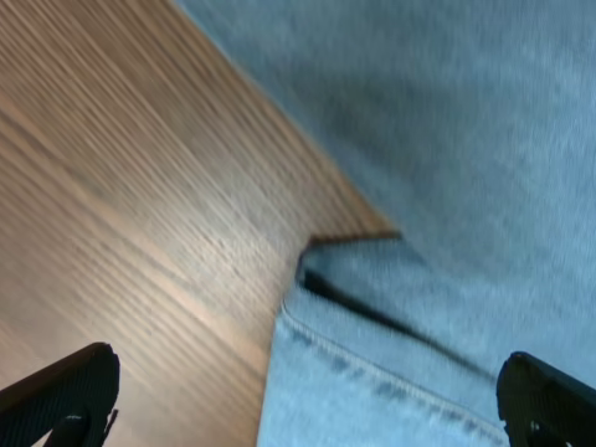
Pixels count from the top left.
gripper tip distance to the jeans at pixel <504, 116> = 0.112 meters
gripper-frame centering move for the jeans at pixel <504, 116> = right by 0.070 meters; up by 0.044 meters
